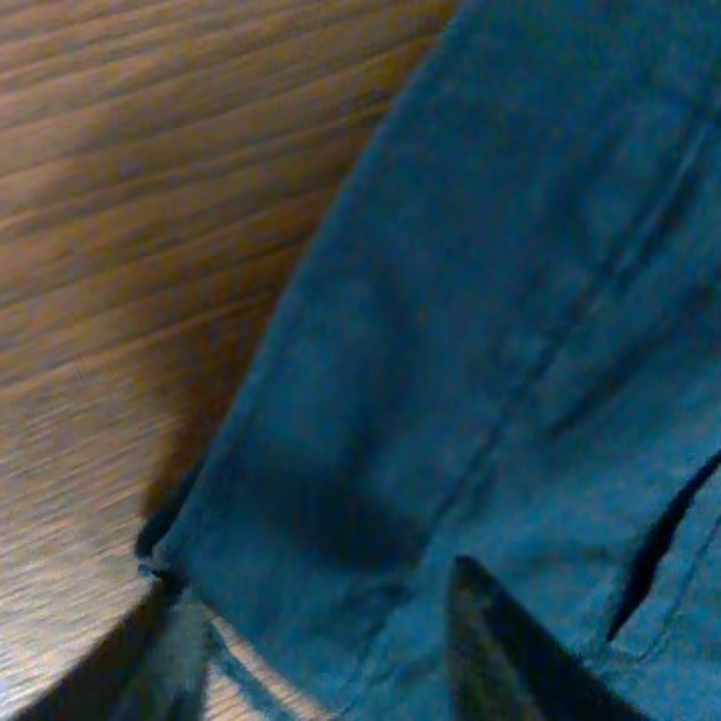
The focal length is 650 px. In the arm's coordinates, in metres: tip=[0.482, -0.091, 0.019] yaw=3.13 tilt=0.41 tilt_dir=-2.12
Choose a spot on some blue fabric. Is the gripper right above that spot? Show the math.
Blue fabric: at (607, 383)
Going straight down, the gripper lands at: (298, 530)
Error right in the picture ≈ 0.063 m
Error up in the picture ≈ 0.026 m
Picture right, in the arm's axes = (cos(yaw), sin(yaw)) = (cos(3.13), sin(3.13)) = (-1.000, 0.012)
Picture up, in the arm's axes = (-sin(yaw), cos(yaw)) = (-0.012, -1.000)
Move = error right · picture right + error up · picture up = 0.063 · (-1.000, 0.012) + 0.026 · (-0.012, -1.000) = (-0.063, -0.025) m
Target = tip + move = (0.482, -0.091) + (-0.063, -0.025) = (0.419, -0.116) m
Distance to move = √((-0.063)² + (-0.025)²) = 0.068 m
Lined up (within 0.02 m)? 0.068 ≥ 0.02, so no
